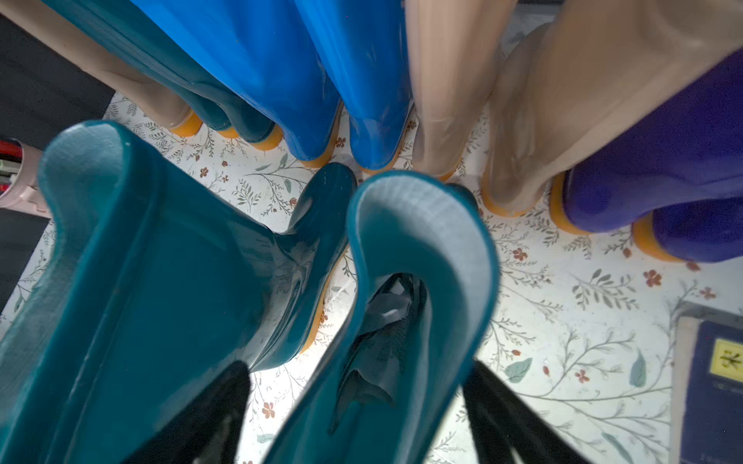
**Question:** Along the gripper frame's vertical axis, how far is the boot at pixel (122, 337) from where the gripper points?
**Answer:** Move 0.3 centimetres up.

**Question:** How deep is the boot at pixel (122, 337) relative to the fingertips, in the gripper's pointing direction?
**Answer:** Something like 1.3 centimetres.

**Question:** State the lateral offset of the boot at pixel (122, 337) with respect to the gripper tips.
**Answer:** From here, 9.7 centimetres to the left.

